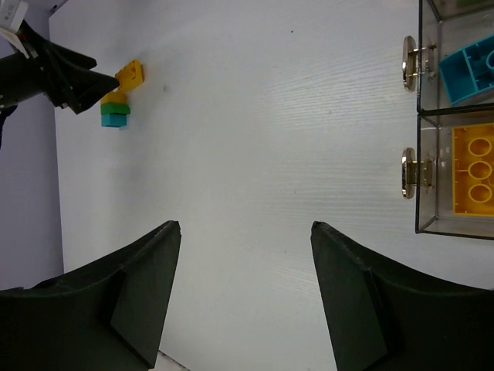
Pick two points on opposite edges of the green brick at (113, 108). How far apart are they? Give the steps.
True span ≈ 5.0 cm
Opposite edges: (100, 108), (129, 108)
Span in pixels = 129 - 100 = 29 px
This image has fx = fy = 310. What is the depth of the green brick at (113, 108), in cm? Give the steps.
Distance = focal length × true span / span in pixels = 310 × 5.0 / 29 = 53.4 cm
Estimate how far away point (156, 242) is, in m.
0.114
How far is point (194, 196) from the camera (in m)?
0.438
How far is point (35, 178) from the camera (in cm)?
78.6
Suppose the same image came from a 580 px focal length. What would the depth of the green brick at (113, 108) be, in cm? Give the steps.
Distance = focal length × true span / span in pixels = 580 × 5.0 / 29 = 100.0 cm
